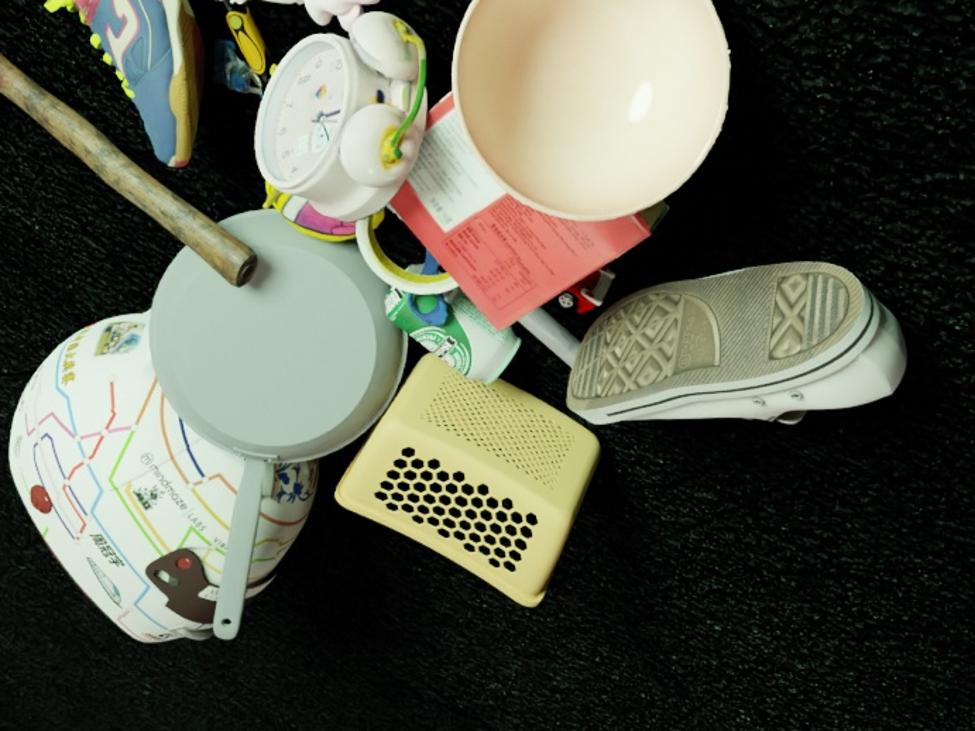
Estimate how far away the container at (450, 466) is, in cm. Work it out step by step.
Opposite edges: (373, 429), (569, 536)
Physical size ≈ 18.1 cm
Size in the image = √((569 - 373)² + (536 - 429)²) = 223 px
Focal length ≈ 1290 px
Distance = focal length · physical size / size in the image = 1290 · 18.1 / 223 = 104.7 cm
